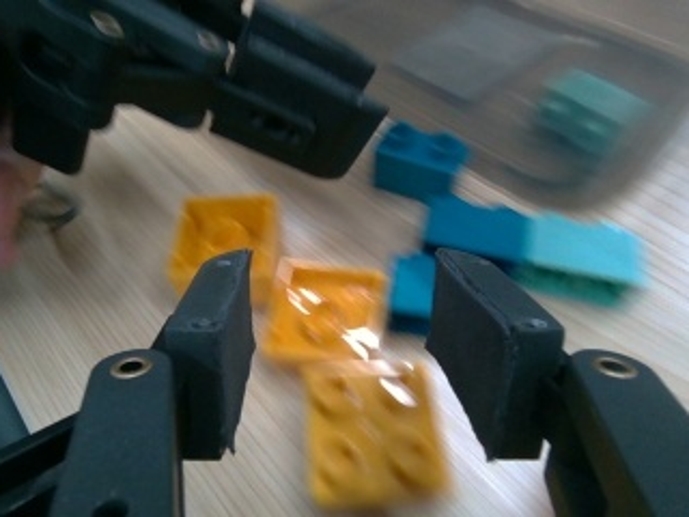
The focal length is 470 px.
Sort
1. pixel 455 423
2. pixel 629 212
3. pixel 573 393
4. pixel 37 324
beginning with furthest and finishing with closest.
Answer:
pixel 629 212 → pixel 37 324 → pixel 455 423 → pixel 573 393

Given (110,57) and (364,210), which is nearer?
(110,57)

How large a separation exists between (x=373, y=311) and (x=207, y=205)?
67 mm

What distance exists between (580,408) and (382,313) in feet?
0.274

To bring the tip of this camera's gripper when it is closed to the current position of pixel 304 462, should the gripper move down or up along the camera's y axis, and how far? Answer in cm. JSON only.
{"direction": "down", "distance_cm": 4.6}

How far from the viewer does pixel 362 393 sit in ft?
0.381

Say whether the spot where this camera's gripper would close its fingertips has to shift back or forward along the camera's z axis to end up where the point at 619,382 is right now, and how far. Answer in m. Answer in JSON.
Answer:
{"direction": "back", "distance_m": 0.046}

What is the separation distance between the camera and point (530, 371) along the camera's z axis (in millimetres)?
72

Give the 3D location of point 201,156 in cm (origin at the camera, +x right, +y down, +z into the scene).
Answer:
(-6.2, -4.4, 19.8)

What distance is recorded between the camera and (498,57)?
8.90 inches

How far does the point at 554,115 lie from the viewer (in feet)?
0.606

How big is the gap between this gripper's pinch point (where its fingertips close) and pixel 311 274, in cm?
3.7

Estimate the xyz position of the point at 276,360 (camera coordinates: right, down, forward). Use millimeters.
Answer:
(-21, 31, 139)

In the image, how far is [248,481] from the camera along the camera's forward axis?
122 mm

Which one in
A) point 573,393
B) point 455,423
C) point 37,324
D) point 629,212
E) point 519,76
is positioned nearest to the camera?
point 573,393

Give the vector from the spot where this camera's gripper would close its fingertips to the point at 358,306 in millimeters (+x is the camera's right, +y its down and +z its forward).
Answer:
(5, 6, 32)

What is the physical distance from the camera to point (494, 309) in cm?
7.6

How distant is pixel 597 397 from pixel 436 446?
5.5 cm

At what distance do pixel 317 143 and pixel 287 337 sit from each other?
56mm

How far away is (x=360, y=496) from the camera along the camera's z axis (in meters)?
0.106

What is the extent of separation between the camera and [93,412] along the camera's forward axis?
0.181 feet

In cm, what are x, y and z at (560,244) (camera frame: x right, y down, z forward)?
(6.5, -0.4, 14.7)

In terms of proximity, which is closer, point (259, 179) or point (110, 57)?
point (110, 57)

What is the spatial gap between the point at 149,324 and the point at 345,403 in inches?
3.00

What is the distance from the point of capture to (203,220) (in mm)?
158

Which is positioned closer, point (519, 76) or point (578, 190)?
point (578, 190)

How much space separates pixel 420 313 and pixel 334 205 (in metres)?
0.062
